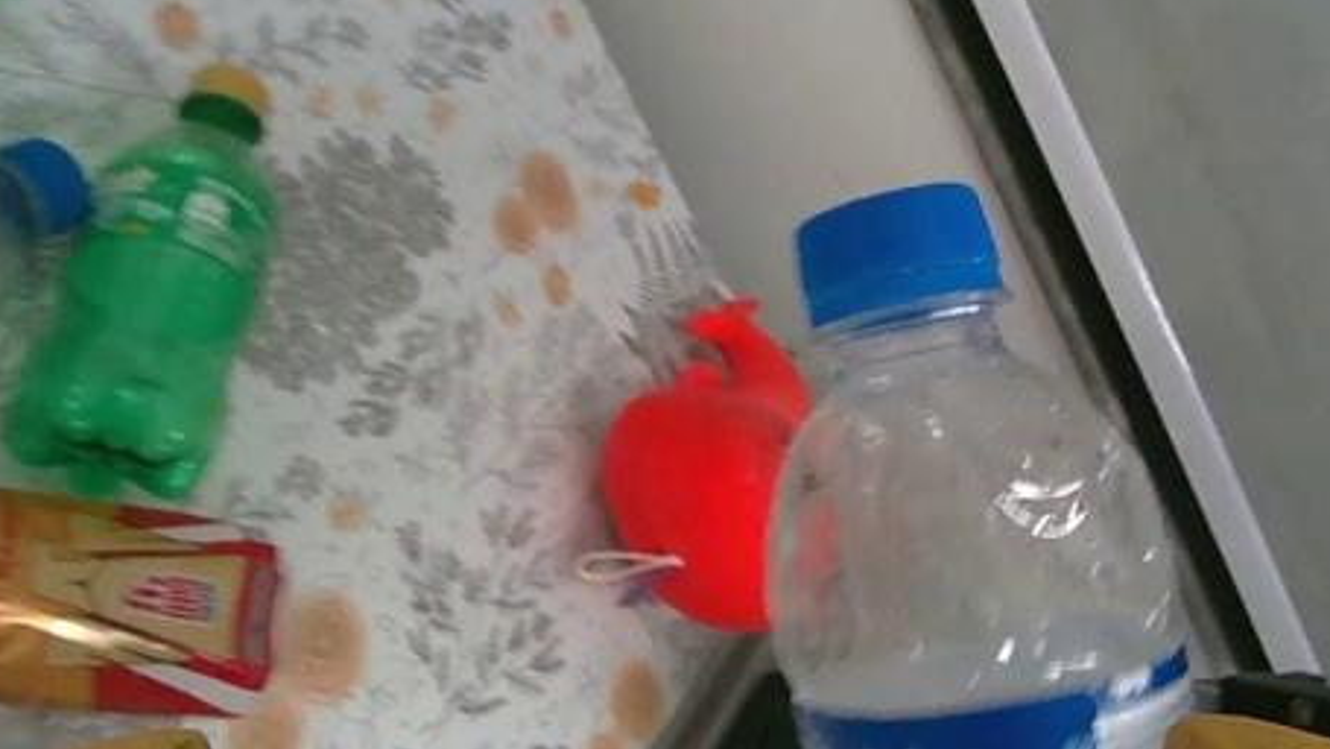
[request] Which direction, left or right, would the red plush toy need to go to end up on the other side of the blue cap at 904,247 as seen by the camera?
[reply] right
[request] Tap the red plush toy on its left side, camera view. Does the red plush toy end up farther or closer, relative to the blue cap at 904,247?
[reply] closer
[request] If this scene were split into depth-ordered layers for compositing, would the layer for the blue cap at 904,247 sit above the layer for the red plush toy?
[reply] yes
[request] Calling sorted(objects, key=lambda o: o.y) on pixel coordinates with y pointing down, which is first, the blue cap at 904,247 or the red plush toy?
[reply] the blue cap
[request] To bring the camera into contact with one of the red plush toy or the blue cap at 904,247, which needs more travel?
[reply] the red plush toy
